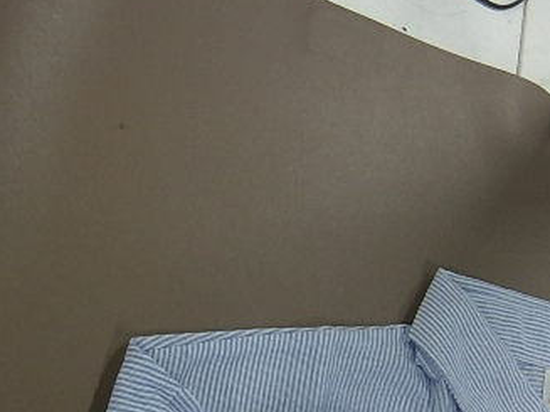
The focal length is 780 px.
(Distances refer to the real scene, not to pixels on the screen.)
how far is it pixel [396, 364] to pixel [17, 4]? About 250 millimetres.
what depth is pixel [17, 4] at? About 366 millimetres.
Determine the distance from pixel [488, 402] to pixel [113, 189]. About 211 millimetres.
